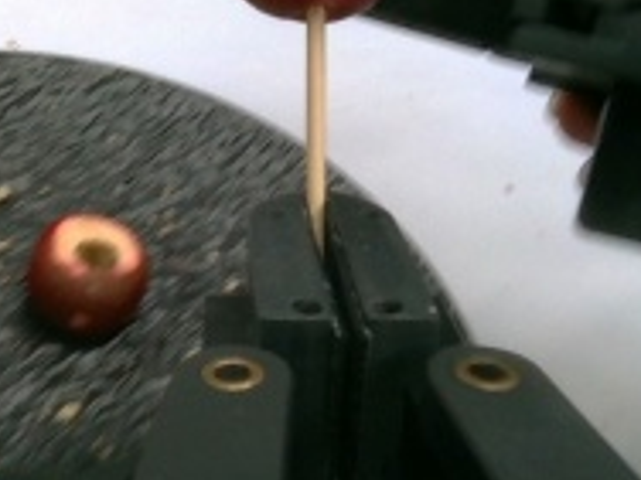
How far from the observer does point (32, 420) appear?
0.511 feet

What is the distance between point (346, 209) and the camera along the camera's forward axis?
0.335 feet

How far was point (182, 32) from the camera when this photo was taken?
31.3cm

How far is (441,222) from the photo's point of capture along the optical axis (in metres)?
0.287

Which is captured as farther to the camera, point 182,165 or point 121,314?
point 182,165

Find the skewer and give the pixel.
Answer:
(315, 114)

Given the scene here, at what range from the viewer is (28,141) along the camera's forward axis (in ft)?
0.682

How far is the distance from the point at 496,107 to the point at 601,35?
23.4cm

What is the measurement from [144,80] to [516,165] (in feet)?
0.587

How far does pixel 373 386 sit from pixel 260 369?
0.013m

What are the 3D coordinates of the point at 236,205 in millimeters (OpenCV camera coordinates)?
(-26, -11, 225)

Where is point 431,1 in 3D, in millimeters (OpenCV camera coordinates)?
(19, -42, 132)

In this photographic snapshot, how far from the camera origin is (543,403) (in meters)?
0.069

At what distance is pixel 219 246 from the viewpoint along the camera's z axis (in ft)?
0.701

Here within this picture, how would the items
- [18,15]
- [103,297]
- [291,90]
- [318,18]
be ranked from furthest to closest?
[291,90], [18,15], [103,297], [318,18]

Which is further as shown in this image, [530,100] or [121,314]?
[530,100]

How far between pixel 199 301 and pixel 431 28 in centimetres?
9.8

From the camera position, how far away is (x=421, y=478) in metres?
0.077
